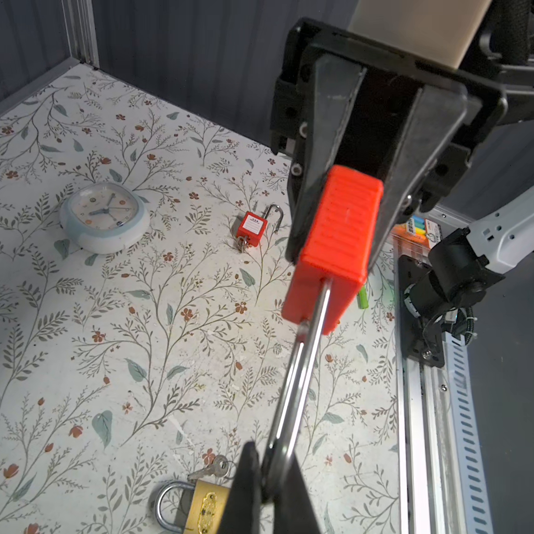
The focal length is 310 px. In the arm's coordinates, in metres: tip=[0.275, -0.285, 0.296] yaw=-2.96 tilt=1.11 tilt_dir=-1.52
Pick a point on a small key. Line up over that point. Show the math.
Small key: at (219, 468)
Spot straight below the gripper: (194, 505)
Error right in the image ≈ 0.025 m
Error up in the image ≈ 0.031 m
Image right, in the arm's axes = (cos(yaw), sin(yaw)) = (cos(-2.96), sin(-2.96)) = (-0.984, -0.181)
Image up, in the arm's axes = (-sin(yaw), cos(yaw)) = (0.181, -0.984)
Move = error right * image right + error up * image up = 0.025 * (-0.984, -0.181) + 0.031 * (0.181, -0.984) = (-0.019, -0.035) m
Target = tip + move = (0.275, -0.285) + (-0.019, -0.035) = (0.256, -0.320) m
Length of the move = sqrt((-0.019)^2 + (-0.035)^2) = 0.040 m
Lined up before moving (within 0.02 m)? 0.040 >= 0.02, so no
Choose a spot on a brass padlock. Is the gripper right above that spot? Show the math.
Brass padlock: at (197, 532)
Spot straight below the gripper: (194, 505)
Error right in the image ≈ 0.006 m
Error up in the image ≈ -0.019 m
Image right, in the arm's axes = (cos(yaw), sin(yaw)) = (cos(-2.96), sin(-2.96)) = (-0.984, -0.181)
Image up, in the arm's axes = (-sin(yaw), cos(yaw)) = (0.181, -0.984)
Move = error right * image right + error up * image up = 0.006 * (-0.984, -0.181) + (-0.019) * (0.181, -0.984) = (-0.009, 0.018) m
Target = tip + move = (0.275, -0.285) + (-0.009, 0.018) = (0.266, -0.267) m
Length of the move = sqrt((-0.009)^2 + 0.018^2) = 0.02012 m
Lined up (within 0.02 m)? 0.02012 >= 0.02, so no
